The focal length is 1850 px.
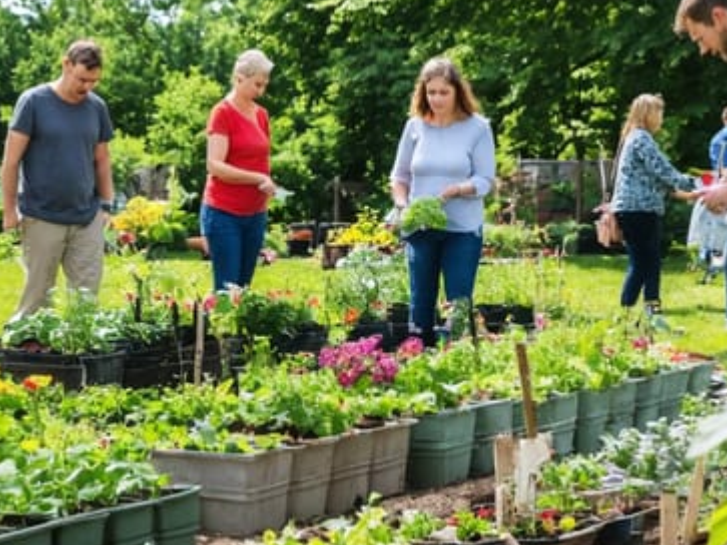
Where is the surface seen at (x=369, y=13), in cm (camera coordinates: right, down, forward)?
(7, -351, 2521)

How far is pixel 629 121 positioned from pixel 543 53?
1194 centimetres

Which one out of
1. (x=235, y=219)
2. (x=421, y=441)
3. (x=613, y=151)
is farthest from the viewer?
(x=613, y=151)

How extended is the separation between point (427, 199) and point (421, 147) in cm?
41

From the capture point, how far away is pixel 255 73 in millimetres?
9334

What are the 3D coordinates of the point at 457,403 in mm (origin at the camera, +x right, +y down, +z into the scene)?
(384, 540, 7684)

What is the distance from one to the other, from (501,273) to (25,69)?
4241cm

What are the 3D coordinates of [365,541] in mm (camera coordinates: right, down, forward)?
(4, 686, 4721)

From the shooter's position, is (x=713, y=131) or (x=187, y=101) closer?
(x=713, y=131)

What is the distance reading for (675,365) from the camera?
30.7ft

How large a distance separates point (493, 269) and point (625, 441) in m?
6.54

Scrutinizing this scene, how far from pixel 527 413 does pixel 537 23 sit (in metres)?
19.4

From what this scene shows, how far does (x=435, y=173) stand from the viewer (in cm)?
933

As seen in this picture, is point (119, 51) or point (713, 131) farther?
point (119, 51)

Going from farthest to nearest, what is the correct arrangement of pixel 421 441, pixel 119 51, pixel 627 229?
pixel 119 51, pixel 627 229, pixel 421 441

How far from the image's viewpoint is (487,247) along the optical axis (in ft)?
57.8

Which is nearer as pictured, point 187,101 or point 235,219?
point 235,219

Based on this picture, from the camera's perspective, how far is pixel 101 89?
52178 millimetres

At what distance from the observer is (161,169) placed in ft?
99.9

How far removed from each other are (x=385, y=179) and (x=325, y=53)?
4.31 meters

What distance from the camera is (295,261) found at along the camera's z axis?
22.3 m

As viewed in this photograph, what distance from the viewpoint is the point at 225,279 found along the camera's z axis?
9658mm

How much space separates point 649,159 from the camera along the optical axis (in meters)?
11.6
